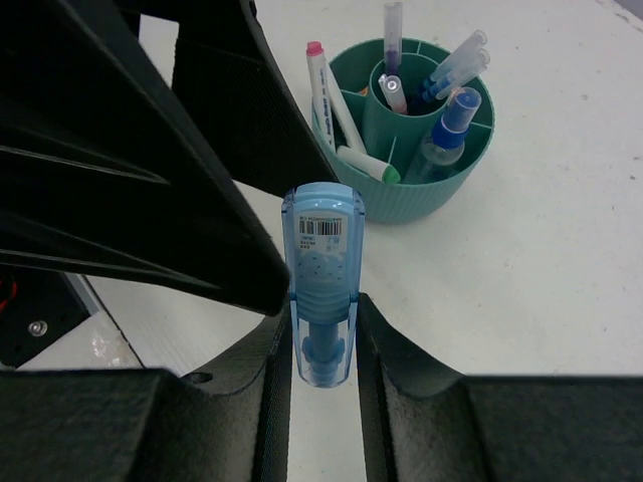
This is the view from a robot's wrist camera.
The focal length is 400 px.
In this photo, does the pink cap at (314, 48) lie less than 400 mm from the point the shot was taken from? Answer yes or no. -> Yes.
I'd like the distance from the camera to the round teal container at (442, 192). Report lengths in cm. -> 31.2 cm.
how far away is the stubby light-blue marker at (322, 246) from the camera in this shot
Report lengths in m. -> 0.123 m.
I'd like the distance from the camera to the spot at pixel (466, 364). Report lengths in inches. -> 13.4 in.
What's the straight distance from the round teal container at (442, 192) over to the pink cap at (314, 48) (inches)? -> 5.6 in.
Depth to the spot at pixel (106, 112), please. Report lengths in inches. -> 2.9 in.
